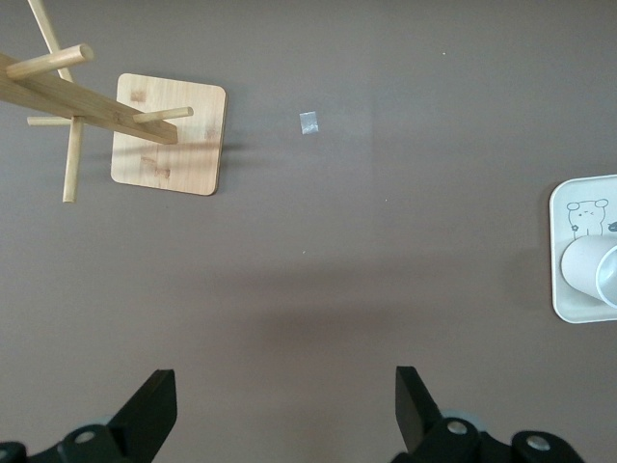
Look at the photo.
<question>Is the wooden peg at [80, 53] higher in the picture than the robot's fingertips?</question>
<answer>yes</answer>
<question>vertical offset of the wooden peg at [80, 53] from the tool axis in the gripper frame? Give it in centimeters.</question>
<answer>16.6 up</answer>
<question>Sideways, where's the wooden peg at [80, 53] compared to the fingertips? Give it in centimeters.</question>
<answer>12.9 left</answer>
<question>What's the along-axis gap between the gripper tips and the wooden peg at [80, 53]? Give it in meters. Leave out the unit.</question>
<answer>0.074</answer>
